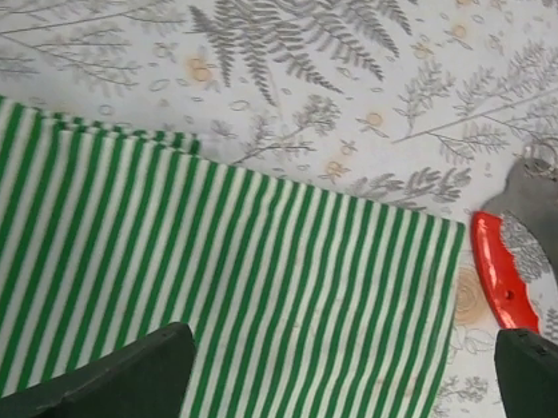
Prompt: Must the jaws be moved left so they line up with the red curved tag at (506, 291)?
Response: Nope

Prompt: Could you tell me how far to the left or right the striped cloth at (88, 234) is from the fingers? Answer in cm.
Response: Left by 13.5 centimeters

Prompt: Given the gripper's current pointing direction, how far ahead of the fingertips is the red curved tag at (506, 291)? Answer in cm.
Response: 13.0 centimeters

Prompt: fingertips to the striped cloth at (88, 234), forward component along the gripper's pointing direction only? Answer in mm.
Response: 106 millimeters

